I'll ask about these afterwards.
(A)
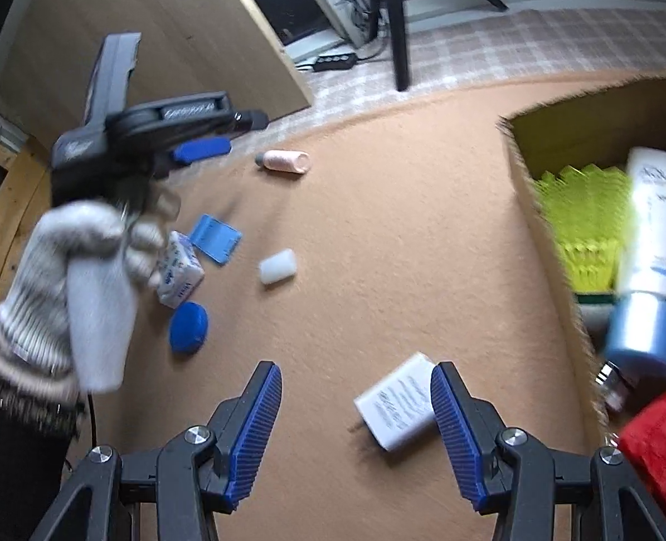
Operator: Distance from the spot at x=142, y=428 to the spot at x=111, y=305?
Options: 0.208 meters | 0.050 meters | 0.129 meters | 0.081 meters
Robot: 0.208 meters
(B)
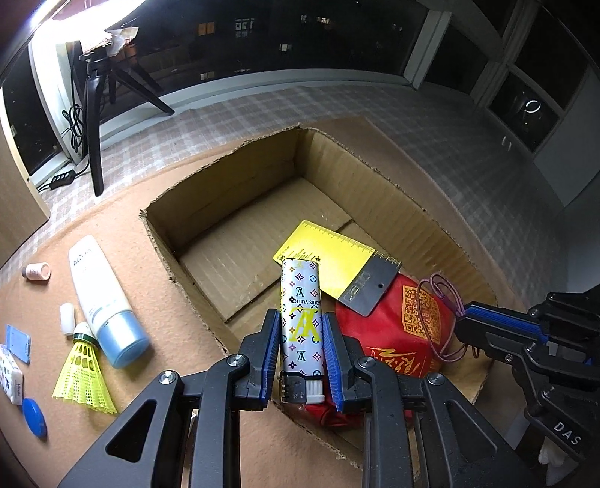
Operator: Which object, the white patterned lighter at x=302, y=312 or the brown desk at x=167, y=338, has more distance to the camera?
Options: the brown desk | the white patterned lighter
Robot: the brown desk
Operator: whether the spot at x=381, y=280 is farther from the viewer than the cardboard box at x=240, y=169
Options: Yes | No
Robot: No
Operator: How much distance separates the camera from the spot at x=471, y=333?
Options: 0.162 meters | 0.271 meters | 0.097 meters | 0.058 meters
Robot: 0.097 meters
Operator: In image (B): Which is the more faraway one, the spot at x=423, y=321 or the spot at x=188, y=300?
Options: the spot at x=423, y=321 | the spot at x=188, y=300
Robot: the spot at x=423, y=321
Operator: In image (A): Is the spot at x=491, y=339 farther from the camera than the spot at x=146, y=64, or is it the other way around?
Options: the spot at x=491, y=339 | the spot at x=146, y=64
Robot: the spot at x=146, y=64
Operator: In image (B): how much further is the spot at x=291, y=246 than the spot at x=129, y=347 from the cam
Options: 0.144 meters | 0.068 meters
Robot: 0.068 meters
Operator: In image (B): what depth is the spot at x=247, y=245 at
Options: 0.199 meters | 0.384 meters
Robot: 0.199 meters
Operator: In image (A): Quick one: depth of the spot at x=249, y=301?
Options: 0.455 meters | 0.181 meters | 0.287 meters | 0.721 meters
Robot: 0.287 meters
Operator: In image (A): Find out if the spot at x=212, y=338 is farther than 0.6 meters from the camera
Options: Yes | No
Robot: No
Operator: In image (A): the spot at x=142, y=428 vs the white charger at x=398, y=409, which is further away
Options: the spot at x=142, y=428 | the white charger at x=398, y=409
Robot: the spot at x=142, y=428
